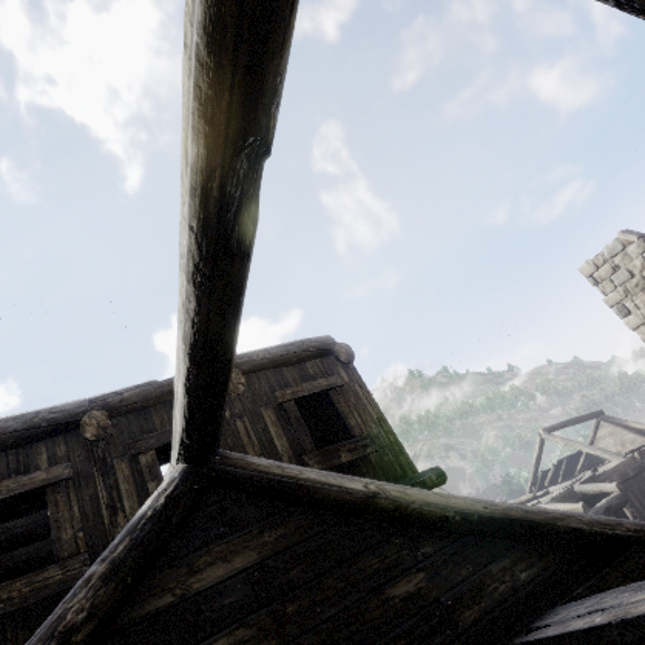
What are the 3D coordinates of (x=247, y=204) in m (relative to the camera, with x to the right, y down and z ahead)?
(-0.42, -0.66, 2.63)

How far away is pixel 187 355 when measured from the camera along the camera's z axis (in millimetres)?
3480

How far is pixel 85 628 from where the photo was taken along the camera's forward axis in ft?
12.0

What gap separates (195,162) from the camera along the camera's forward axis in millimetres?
2242

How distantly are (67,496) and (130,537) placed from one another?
2.97 meters

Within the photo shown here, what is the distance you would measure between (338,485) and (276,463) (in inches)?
24.5

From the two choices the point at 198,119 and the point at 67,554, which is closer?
the point at 198,119

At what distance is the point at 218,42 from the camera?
1.78 m

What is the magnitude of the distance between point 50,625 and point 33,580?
2703mm

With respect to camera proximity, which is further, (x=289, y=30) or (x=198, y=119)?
(x=198, y=119)

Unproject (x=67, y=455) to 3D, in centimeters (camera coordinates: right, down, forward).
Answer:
(-347, 176, 675)

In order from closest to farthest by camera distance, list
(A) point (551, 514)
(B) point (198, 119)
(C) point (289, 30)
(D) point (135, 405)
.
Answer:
(C) point (289, 30), (B) point (198, 119), (A) point (551, 514), (D) point (135, 405)

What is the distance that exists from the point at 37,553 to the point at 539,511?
442 inches

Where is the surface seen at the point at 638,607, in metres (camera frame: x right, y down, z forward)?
(2.02, 1.81, 3.52)

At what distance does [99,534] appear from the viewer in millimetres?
6384

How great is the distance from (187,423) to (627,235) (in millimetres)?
15328

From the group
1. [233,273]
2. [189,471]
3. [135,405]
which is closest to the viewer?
[233,273]

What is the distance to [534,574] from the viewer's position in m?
5.16

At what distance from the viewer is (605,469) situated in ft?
92.9

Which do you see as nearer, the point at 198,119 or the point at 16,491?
the point at 198,119

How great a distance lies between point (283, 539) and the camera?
4604 millimetres

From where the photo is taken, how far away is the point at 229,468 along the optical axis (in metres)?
4.72

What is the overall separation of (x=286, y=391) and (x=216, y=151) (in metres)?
6.54
